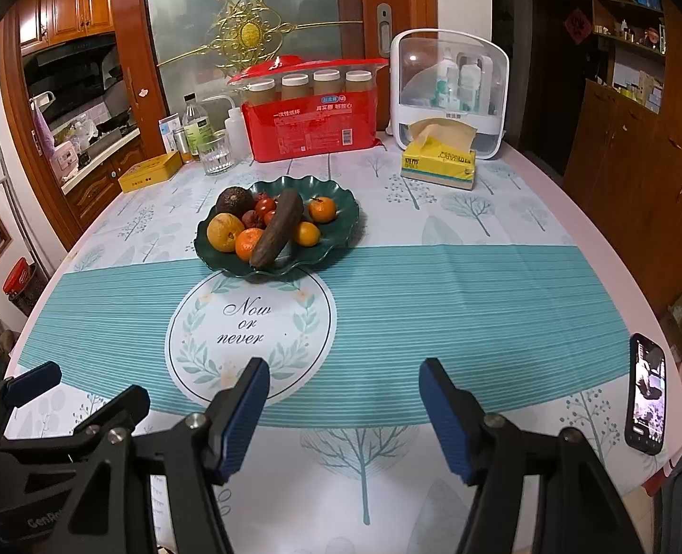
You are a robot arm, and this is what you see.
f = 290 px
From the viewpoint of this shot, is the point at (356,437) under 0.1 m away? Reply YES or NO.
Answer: NO.
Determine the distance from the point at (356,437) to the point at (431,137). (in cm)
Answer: I'd say 48.1 cm.
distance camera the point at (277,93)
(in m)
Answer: I'd say 0.498 m.
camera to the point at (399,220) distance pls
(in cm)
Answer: Around 41.5 cm.
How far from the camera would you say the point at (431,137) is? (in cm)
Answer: The depth is 46.1 cm.
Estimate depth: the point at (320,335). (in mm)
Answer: That's 287 mm.
